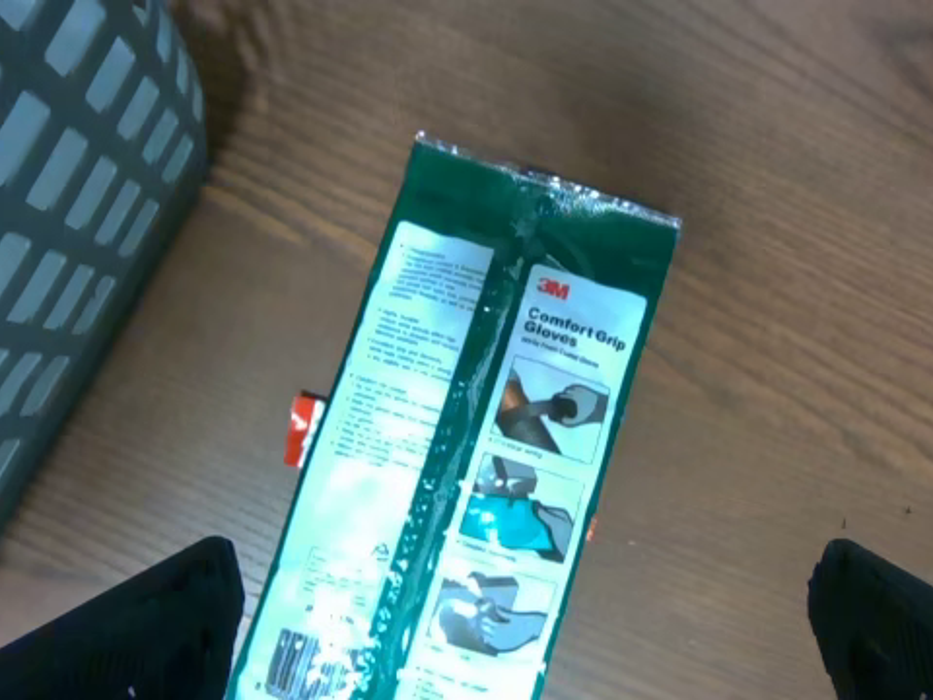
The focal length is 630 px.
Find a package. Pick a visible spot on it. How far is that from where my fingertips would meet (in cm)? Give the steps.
Where the fingertips would meet: at (515, 575), depth ≈ 9.5 cm
Package: at (414, 595), depth ≈ 28.5 cm
Ahead = object depth − fingertip depth = 28.5 − 9.5 = 19.0 cm
Right of the fingertips ≈ -4.8 cm
Down from the fingertips ≈ 7.7 cm
Total distance = √(ahead² + right² + down²) = √(19.0² + (-4.8)² + 7.7²) = 21.1 cm
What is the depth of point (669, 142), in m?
0.352
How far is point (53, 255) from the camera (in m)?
0.226
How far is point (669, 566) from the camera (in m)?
0.322
